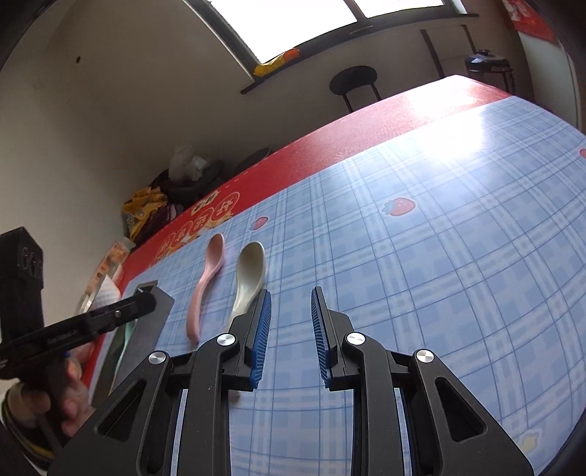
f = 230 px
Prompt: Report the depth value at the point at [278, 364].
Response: 14.7 cm

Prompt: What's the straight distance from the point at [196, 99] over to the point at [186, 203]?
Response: 58.4 cm

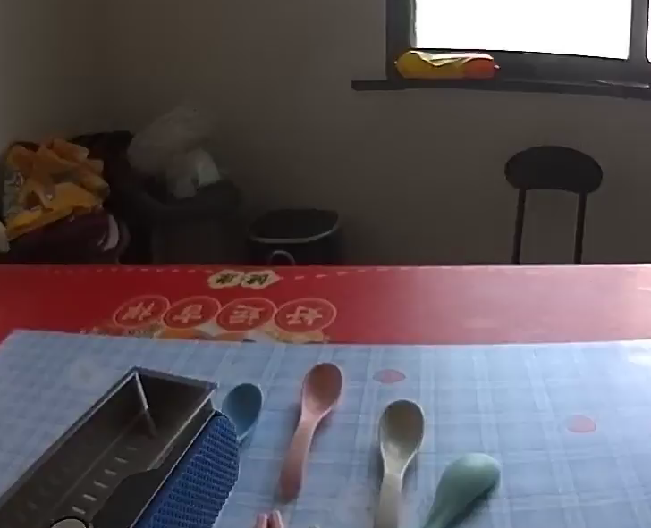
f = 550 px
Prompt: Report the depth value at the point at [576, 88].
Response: 125.9 cm

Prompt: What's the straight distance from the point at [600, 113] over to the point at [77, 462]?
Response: 137.9 cm

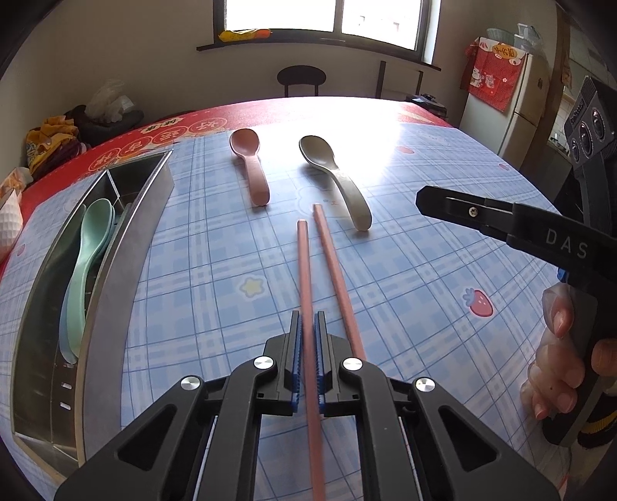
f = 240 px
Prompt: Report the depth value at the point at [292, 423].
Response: 9.5 cm

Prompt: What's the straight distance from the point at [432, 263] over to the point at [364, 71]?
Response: 144.2 cm

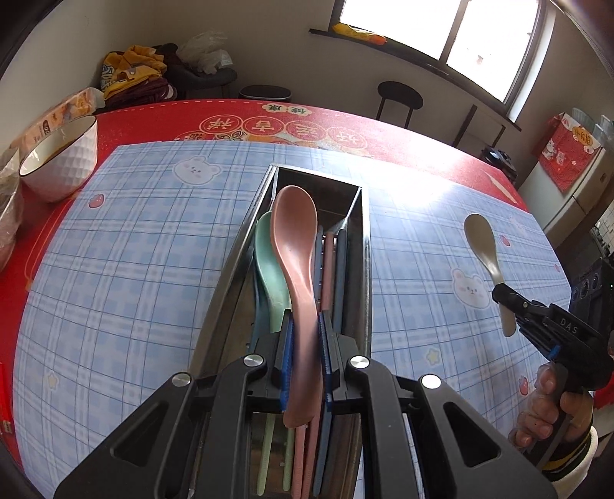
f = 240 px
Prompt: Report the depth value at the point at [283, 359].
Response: 8.1 cm

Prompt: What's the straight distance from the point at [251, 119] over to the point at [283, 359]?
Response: 40.1 cm

